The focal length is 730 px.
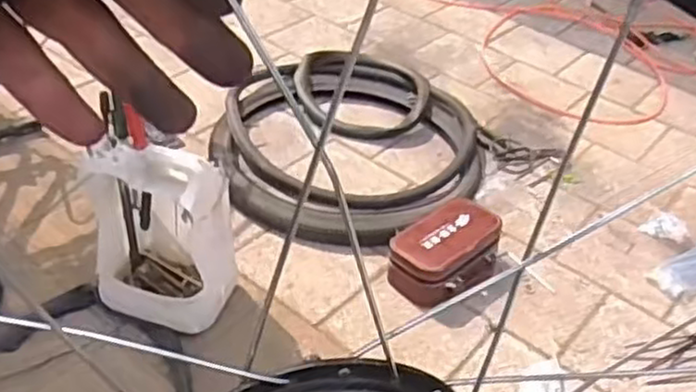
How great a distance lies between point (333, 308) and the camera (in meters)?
1.355

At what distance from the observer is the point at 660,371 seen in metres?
1.329

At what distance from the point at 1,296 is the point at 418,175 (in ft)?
2.983

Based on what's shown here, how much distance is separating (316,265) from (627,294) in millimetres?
630

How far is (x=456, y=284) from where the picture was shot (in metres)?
1.384

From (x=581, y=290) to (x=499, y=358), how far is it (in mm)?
242

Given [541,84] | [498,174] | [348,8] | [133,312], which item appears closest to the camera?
[133,312]

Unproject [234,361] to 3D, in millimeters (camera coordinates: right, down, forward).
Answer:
(-201, 293, 1288)

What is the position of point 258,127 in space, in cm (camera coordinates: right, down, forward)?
(-21.7, -16.8, 176.8)

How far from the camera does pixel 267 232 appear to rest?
148.8cm

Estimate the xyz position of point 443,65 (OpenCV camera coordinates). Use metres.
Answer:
(0.279, -0.382, 2.117)

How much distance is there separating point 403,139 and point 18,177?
87.7cm

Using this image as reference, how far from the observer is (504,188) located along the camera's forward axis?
168.1 centimetres

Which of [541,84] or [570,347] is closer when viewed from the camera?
[570,347]

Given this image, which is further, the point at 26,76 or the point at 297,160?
the point at 297,160

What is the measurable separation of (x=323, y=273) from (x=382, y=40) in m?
0.983

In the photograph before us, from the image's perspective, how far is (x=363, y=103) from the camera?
1.851 m

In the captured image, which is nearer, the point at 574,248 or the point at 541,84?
the point at 574,248

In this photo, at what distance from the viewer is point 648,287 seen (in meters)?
1.483

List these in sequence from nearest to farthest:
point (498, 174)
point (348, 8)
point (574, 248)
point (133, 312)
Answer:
point (133, 312)
point (574, 248)
point (498, 174)
point (348, 8)

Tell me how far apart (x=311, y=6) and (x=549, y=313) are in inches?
51.12

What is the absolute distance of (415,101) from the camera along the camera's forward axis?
72.84 inches

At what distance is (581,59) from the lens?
2.074m
